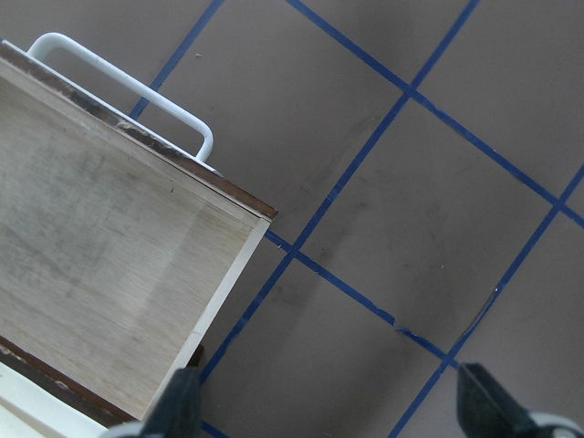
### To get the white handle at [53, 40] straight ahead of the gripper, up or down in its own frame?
It's up in the gripper's frame.

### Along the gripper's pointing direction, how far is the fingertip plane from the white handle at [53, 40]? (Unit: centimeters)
It's 19.9 cm.

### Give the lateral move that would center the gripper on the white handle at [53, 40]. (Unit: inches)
8.2 in to the left or so.

